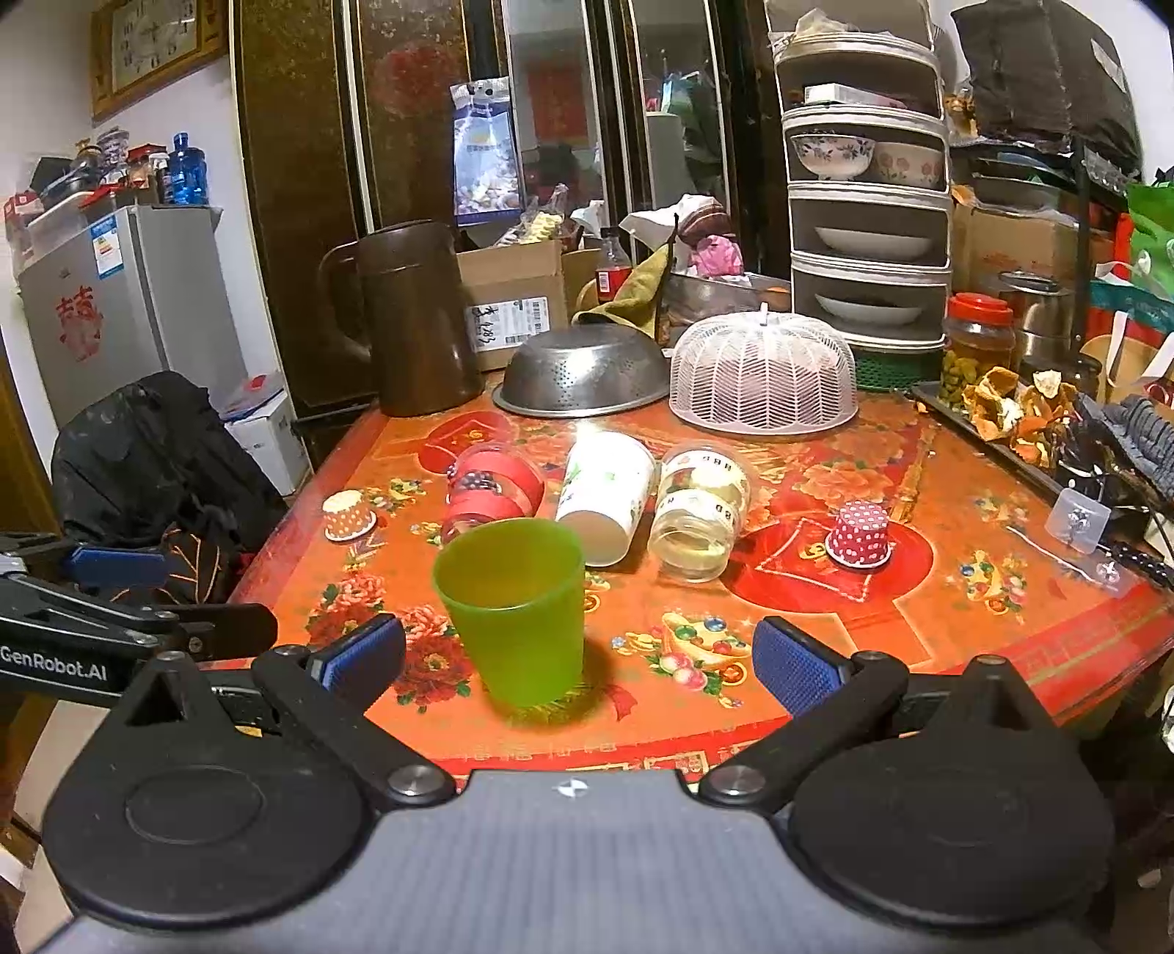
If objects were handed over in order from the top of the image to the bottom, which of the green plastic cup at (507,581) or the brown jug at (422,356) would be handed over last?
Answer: the green plastic cup
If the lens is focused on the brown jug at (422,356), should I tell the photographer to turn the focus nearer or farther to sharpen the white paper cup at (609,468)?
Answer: nearer
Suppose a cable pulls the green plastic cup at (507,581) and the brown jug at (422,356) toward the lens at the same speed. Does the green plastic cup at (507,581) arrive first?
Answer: yes
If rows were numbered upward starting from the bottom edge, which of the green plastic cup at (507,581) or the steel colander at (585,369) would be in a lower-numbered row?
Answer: the green plastic cup
